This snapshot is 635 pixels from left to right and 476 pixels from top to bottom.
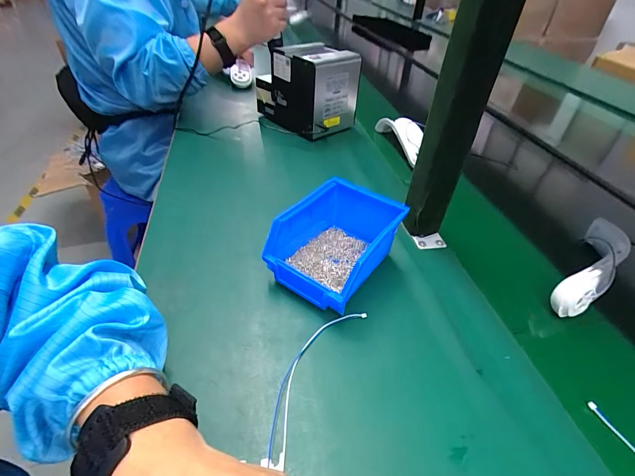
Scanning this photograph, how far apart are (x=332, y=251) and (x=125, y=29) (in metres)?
0.535

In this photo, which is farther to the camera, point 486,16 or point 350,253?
point 350,253

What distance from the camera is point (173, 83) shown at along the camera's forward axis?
0.634m

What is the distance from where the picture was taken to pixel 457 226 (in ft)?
1.635

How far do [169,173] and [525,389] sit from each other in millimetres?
577

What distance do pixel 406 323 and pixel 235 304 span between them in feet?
0.597

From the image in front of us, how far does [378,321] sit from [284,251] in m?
0.131

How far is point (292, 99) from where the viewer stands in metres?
0.674

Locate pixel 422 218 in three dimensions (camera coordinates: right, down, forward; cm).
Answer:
(14.4, -2.6, 45.5)

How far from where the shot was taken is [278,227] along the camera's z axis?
0.369m

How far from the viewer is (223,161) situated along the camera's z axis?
0.611m

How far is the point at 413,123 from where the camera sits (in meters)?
0.685

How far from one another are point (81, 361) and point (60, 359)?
0.011 metres

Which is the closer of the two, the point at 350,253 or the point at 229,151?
the point at 350,253

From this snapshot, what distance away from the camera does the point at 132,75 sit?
2.037 ft

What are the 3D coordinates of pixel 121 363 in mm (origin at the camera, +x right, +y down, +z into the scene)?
(-128, 82, 226)

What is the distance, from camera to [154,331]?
0.265 m

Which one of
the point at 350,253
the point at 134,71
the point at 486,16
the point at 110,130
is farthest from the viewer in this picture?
the point at 110,130

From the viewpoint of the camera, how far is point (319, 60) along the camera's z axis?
61.9 cm

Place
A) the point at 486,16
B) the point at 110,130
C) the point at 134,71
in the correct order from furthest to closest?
the point at 110,130
the point at 134,71
the point at 486,16

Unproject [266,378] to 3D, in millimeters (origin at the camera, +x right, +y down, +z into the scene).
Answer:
(-45, 125, 303)

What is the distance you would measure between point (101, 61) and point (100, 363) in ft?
2.151

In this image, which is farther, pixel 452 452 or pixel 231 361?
pixel 231 361
